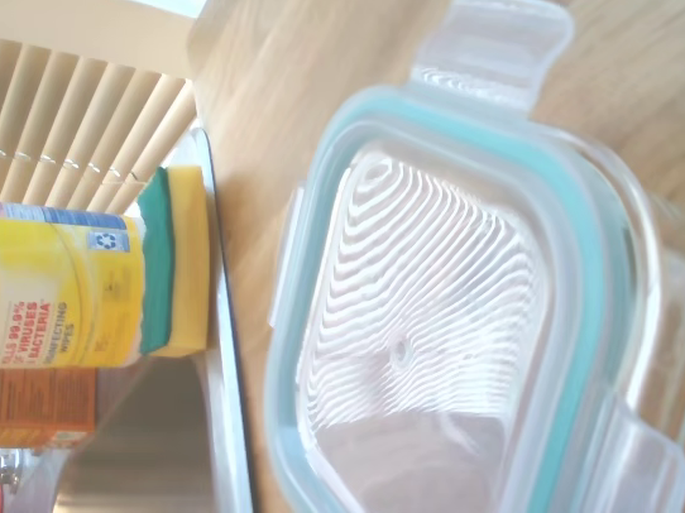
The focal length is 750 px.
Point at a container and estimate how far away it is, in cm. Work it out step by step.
Location: (67, 267)
Edges: (68, 211), (68, 365)
Apparent span = 365 − 211 = 154 px
True span ≈ 9.9 cm
Depth = focal length × true span / apparent span = 750 × 9.9 / 154 = 48.2 cm
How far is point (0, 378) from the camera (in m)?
0.558
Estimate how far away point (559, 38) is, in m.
0.244
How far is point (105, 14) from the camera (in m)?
0.561
